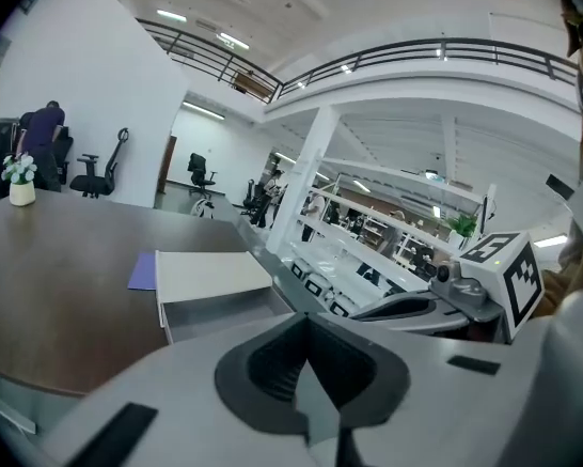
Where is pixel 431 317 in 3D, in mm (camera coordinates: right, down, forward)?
(121, 74, 101)

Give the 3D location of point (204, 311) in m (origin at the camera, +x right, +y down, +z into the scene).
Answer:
(-0.190, 0.168, 0.307)

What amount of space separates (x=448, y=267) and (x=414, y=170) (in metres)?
4.394

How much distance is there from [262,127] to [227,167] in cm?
172.9

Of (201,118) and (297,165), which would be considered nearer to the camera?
(297,165)

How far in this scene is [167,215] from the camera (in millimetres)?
683

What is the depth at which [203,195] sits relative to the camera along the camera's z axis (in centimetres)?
452.2

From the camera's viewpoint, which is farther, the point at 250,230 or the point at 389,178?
the point at 250,230

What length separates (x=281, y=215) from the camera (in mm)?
2480

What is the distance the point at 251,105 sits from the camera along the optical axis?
353.8cm

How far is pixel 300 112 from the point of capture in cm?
257.5

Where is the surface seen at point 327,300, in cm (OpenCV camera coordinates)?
(46.4, 88.8, 198.0)

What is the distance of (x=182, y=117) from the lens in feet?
11.994

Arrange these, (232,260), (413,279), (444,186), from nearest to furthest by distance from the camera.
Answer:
(232,260) → (444,186) → (413,279)

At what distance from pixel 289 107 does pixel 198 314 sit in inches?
145.88

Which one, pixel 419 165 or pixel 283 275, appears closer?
pixel 283 275

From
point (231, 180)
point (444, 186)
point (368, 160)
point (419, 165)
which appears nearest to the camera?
point (444, 186)

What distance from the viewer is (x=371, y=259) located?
4.702 feet

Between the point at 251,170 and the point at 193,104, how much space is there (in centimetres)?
283.9

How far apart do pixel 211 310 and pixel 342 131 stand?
364.1 centimetres

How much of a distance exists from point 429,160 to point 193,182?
5794 mm

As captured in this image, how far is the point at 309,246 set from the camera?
2.475m

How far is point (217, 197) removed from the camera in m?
4.929
